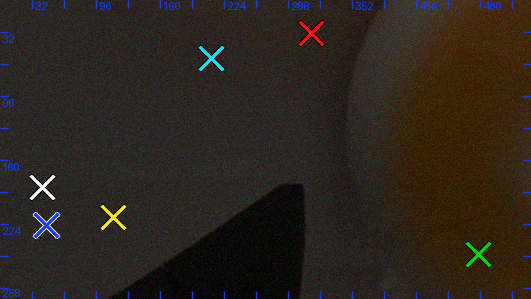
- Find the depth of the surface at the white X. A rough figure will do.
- 0.13m.
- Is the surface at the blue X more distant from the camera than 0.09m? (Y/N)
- Y.
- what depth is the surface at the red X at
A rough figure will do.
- 0.12m.
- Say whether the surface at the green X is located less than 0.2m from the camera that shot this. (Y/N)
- Y.
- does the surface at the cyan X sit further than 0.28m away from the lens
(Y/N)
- N.
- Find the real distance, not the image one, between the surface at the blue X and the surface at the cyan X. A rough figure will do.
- 0.04m.
